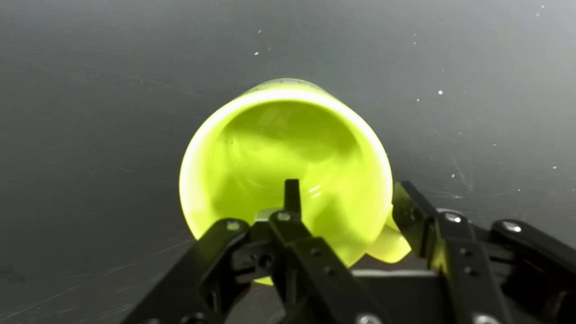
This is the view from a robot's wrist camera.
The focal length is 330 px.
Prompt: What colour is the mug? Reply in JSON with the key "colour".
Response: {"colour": "yellow-green"}

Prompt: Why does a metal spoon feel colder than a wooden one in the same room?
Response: Metal conducts heat away from your hand faster than wood does.

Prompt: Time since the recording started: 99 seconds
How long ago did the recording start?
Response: 99 seconds

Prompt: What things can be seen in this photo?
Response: A mug, a dark surface and a black gripper

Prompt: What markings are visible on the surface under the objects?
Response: Small white specks and faint scratches

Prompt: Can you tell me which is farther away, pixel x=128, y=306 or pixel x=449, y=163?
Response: Pixel x=128, y=306, it's more distant.

